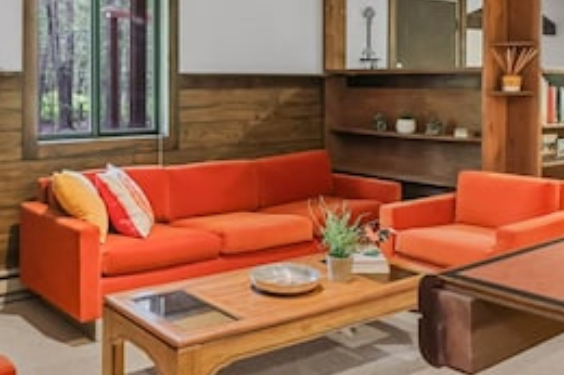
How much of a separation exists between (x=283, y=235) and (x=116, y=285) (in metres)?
1.10

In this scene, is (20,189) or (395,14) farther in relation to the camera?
(395,14)

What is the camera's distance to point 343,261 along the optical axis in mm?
3279

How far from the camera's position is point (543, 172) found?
5046 millimetres

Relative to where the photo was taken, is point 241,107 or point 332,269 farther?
point 241,107

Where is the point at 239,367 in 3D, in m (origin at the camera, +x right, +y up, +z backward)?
(-0.19, -0.77, -3.29)

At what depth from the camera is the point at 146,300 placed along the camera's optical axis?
303 cm

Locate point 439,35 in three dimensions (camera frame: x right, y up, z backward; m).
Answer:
(1.46, 1.43, -6.58)

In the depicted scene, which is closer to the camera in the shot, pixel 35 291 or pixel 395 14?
pixel 35 291

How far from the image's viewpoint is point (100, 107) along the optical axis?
4715 millimetres

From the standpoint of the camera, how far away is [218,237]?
4.12 meters

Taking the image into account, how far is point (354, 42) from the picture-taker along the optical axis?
19.2ft

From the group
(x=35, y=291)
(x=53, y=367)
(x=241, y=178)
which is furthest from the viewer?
(x=241, y=178)

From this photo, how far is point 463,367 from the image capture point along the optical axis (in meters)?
0.76

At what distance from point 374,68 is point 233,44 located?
45.6 inches

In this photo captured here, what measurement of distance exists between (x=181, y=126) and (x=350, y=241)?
79.0 inches

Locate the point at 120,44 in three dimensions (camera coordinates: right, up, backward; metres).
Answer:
(-1.11, 0.98, -4.75)

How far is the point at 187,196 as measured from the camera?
4.53 metres

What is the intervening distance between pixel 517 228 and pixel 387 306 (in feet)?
2.87

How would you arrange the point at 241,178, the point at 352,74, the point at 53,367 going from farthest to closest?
1. the point at 352,74
2. the point at 241,178
3. the point at 53,367

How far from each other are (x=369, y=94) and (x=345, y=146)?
470mm

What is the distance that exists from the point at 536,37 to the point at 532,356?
198 cm

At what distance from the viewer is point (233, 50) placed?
512 centimetres
